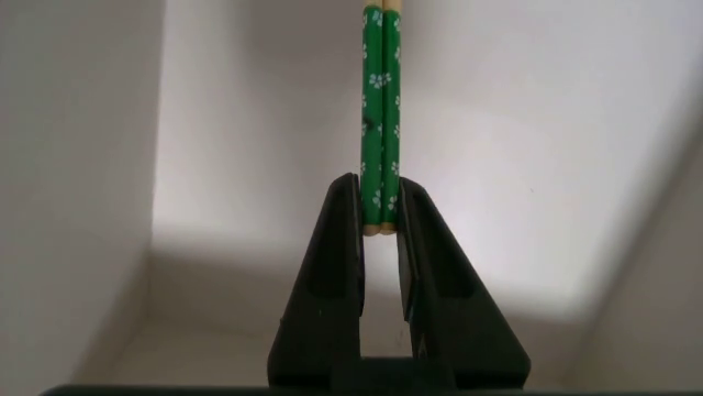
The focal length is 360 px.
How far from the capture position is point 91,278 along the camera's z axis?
183 mm

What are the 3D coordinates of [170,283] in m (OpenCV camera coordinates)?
(-0.120, 0.058, 0.240)

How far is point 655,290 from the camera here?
8.84 inches

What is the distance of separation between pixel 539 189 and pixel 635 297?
0.09 meters

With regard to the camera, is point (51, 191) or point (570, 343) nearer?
point (51, 191)

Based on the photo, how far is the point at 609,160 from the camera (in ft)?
0.79

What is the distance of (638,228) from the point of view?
0.783 feet

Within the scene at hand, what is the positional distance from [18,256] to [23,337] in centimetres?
3.7

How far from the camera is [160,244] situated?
0.23 metres

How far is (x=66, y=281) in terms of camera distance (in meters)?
0.17

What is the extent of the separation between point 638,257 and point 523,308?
0.269ft

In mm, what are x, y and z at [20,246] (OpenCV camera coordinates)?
(-127, 19, 138)

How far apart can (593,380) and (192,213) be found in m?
0.30

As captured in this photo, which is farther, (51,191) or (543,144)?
(543,144)

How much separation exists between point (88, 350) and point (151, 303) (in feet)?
0.17

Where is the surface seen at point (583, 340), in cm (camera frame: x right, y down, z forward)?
(17.6, 10.9, 27.0)

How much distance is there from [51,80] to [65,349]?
0.13 metres

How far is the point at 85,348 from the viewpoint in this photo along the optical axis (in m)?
0.19

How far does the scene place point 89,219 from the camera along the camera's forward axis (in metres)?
0.17

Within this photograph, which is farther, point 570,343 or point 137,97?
point 570,343

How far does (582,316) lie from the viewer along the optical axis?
0.27m
